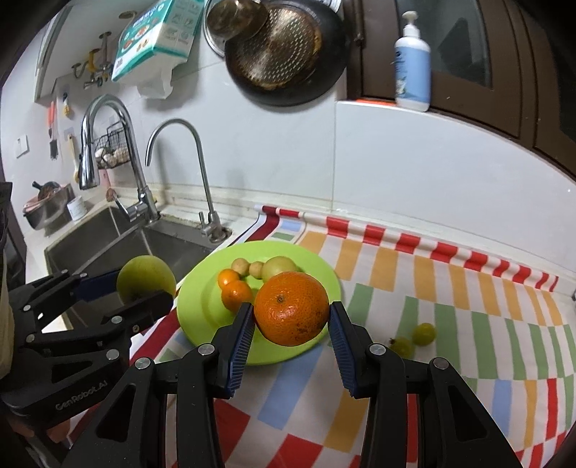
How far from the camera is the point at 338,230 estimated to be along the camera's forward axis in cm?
41.5

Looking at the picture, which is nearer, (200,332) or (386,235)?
(200,332)

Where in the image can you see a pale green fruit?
(280, 267)

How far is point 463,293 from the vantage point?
27.7cm

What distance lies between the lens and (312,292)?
11.2cm

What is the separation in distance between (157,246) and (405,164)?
54.2 cm

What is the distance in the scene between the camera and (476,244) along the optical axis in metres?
0.308

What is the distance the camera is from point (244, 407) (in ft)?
0.577

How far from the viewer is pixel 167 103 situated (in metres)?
0.421

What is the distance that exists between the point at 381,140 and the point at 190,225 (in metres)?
0.460

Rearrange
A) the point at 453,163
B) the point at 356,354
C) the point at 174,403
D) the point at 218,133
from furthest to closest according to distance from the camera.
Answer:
the point at 218,133, the point at 453,163, the point at 174,403, the point at 356,354

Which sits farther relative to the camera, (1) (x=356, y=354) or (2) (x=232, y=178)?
(2) (x=232, y=178)

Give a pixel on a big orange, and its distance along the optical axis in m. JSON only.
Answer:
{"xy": [292, 308], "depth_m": 0.105}

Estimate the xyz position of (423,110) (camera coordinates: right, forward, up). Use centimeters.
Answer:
(21.5, 26.1, 22.3)

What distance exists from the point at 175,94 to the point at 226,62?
0.205 metres

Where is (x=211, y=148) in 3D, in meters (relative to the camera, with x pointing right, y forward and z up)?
(-0.184, 0.454, 0.229)

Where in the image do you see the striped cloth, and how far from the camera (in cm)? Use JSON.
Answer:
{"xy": [450, 324], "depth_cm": 23.7}

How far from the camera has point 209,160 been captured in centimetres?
47.7

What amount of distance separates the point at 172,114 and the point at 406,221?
0.598 meters

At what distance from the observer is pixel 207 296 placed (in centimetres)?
29.1
